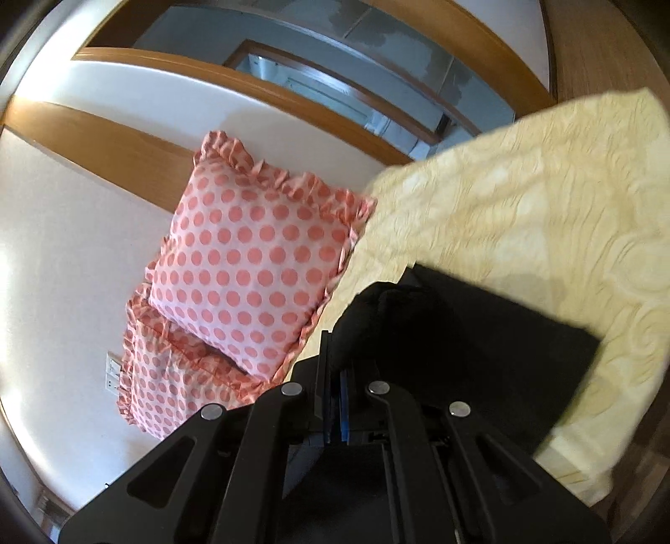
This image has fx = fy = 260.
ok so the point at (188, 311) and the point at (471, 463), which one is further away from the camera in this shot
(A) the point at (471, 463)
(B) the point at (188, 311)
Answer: (B) the point at (188, 311)
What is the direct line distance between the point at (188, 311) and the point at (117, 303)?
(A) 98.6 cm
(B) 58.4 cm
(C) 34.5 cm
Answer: (C) 34.5 cm
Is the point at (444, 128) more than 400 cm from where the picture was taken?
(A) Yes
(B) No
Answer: (B) No
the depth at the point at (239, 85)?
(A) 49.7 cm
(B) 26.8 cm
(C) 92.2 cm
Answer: (A) 49.7 cm
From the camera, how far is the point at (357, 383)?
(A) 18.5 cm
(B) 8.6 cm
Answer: (B) 8.6 cm
